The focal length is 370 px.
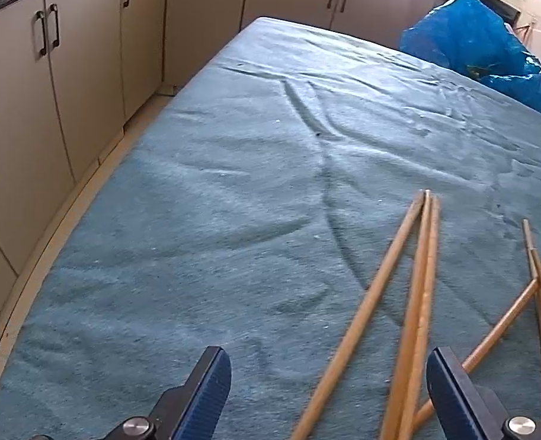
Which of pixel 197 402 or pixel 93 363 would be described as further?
pixel 93 363

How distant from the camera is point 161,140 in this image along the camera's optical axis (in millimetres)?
266

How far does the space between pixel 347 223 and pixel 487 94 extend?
0.44 metres

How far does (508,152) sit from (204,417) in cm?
43.1

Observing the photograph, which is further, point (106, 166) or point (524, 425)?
point (106, 166)

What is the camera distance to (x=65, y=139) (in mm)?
1016

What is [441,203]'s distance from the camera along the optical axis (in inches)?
10.54

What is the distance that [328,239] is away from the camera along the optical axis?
0.22m

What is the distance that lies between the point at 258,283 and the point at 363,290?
6.0 cm

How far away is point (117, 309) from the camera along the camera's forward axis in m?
0.17

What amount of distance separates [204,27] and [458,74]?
124.8 cm

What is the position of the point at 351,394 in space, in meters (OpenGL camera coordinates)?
(0.037, -0.083, -0.156)

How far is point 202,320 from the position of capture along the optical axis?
0.17m

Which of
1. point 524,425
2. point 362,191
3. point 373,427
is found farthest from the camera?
point 362,191

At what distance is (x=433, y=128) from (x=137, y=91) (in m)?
1.41

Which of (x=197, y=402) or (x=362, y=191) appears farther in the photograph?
(x=362, y=191)

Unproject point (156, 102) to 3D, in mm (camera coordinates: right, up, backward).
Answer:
(-572, 581, -1674)

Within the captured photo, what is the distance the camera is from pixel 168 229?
209 mm

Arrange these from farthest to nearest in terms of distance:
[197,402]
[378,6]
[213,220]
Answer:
[378,6]
[213,220]
[197,402]

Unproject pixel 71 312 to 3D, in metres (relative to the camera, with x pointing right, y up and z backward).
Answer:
(-0.104, -0.044, -0.163)

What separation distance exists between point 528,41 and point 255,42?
117.1 cm

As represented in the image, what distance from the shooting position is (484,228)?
25.6 centimetres

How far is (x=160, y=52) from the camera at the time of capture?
152.1 centimetres
